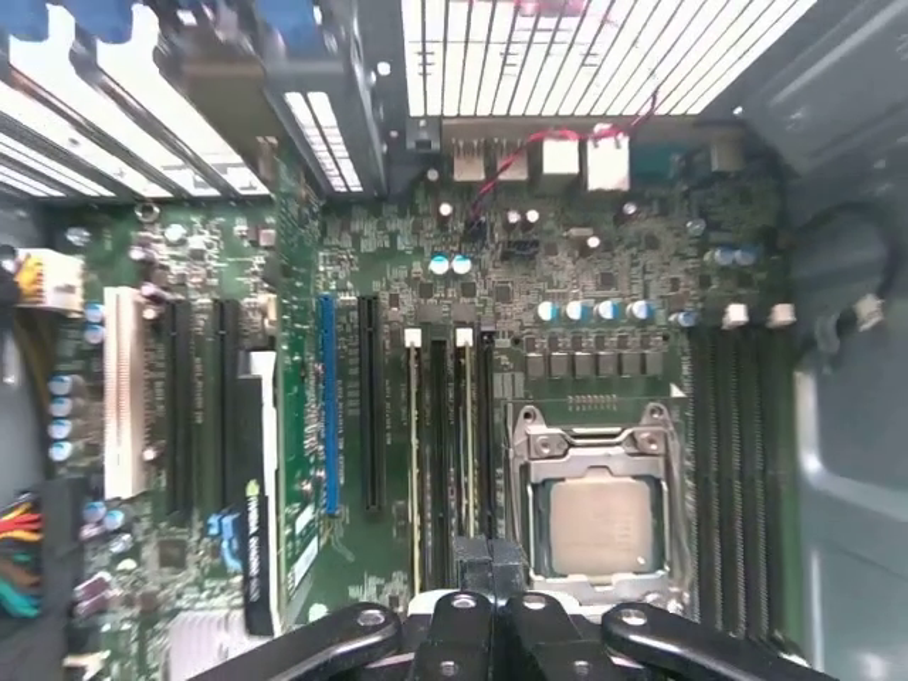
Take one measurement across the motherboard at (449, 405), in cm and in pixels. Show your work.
True size: about 31.7 cm
Endpoints: (48, 436), (787, 380)
Apparent size = sqrt((787 - 48)^2 + (436 - 380)^2) = 741 px
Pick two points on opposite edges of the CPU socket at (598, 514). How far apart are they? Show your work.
True size: about 7.5 cm
Endpoints: (598, 428), (600, 605)
Apparent size = sqrt((600 - 598)^2 + (605 - 428)^2) = 177 px
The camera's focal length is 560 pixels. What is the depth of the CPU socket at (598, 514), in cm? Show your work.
Distance from the camera = focal length * true size / apparent size = 560 * 7.5 / 177 = 23.7 cm
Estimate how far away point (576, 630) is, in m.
0.100
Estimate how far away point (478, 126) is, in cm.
21.8
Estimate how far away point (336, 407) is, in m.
0.241
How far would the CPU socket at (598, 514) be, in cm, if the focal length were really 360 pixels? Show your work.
Distance from the camera = focal length * true size / apparent size = 360 * 7.5 / 177 = 15.3 cm
